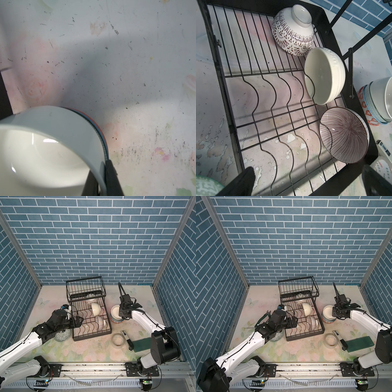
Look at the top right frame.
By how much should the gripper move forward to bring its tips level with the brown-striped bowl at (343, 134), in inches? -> Approx. 5.9 in.
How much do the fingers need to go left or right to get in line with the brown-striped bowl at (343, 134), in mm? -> Just about 92 mm to the right.
